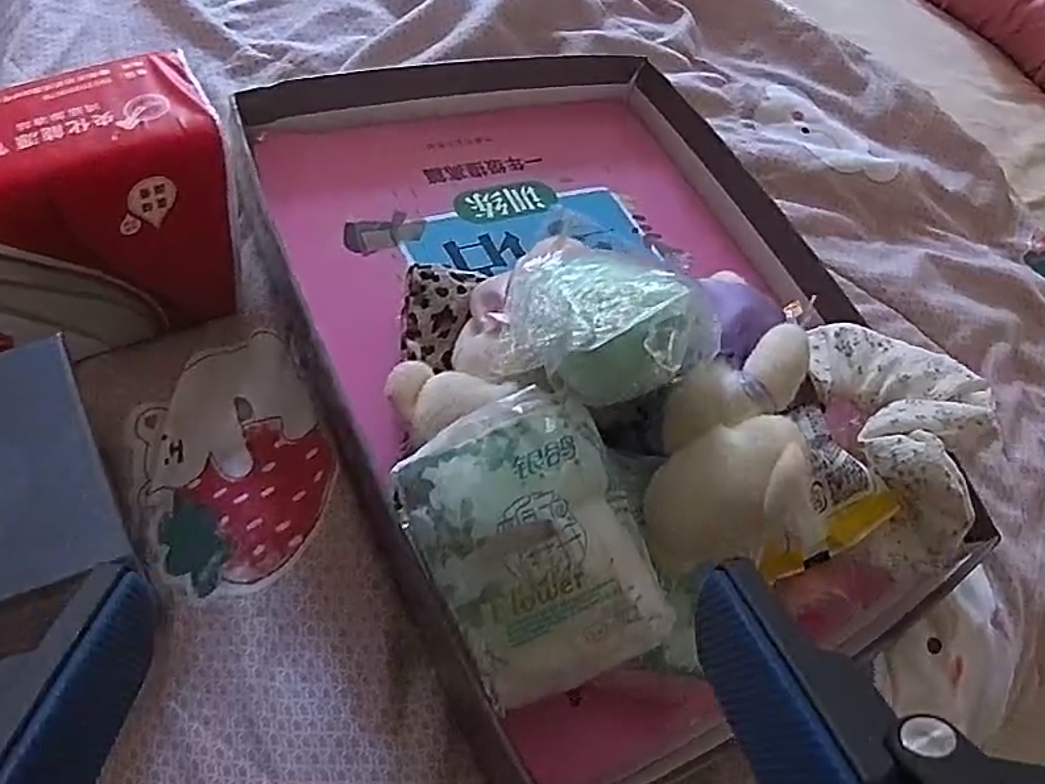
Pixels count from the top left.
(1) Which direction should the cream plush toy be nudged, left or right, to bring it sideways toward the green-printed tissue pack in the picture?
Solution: Left
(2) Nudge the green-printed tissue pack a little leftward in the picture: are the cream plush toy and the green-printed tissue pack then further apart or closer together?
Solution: Further apart
